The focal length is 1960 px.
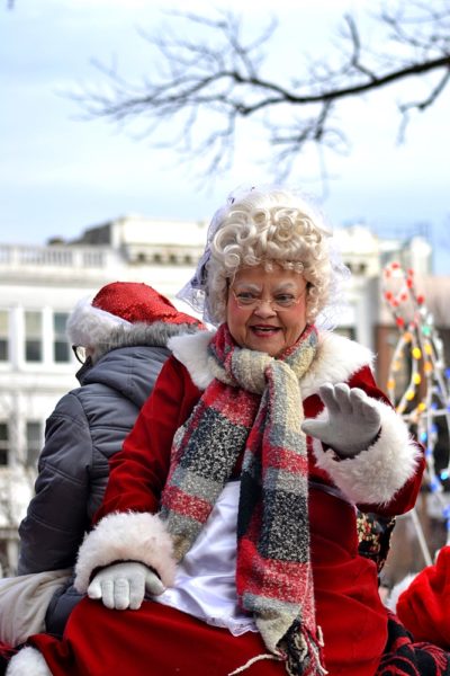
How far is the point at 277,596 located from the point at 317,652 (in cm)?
17

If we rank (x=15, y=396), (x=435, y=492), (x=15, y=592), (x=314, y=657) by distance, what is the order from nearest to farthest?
(x=314, y=657) < (x=15, y=592) < (x=435, y=492) < (x=15, y=396)

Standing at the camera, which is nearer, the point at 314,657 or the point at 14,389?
the point at 314,657

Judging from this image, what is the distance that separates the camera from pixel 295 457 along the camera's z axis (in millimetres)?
4798

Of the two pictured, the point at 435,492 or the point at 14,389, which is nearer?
the point at 435,492

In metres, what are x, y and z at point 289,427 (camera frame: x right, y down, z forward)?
(0.16, 0.22, 4.83)

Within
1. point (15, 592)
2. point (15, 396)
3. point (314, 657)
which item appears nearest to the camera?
point (314, 657)

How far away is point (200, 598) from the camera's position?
4804 mm

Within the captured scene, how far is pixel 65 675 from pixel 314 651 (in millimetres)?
618

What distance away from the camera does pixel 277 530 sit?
4731 millimetres

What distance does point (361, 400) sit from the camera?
4.58 metres

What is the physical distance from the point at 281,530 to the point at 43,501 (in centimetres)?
115

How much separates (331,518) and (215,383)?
46 cm

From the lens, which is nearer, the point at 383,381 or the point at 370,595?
the point at 370,595

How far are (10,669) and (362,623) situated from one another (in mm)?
888

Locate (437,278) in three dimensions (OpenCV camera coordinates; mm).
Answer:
(6068, -1690, 55948)

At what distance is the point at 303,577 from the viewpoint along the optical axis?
4.73m

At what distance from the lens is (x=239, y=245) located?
509 centimetres

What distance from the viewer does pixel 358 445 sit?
478cm

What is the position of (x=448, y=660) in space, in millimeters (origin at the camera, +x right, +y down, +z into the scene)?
(624, 901, 5467)

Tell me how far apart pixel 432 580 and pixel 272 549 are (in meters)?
1.52

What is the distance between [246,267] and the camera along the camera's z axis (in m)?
5.13

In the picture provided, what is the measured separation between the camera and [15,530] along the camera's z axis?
3126 cm
